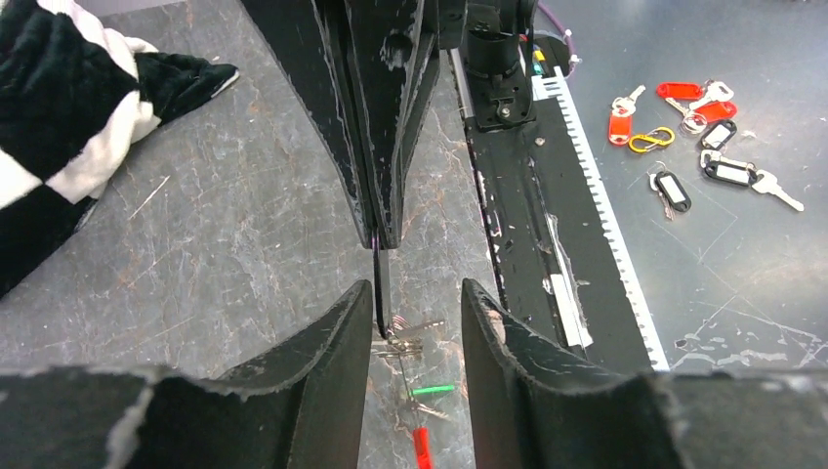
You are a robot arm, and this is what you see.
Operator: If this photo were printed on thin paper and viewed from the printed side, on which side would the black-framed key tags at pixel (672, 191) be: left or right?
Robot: Right.
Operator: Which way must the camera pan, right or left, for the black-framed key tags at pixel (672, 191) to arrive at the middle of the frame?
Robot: Right.
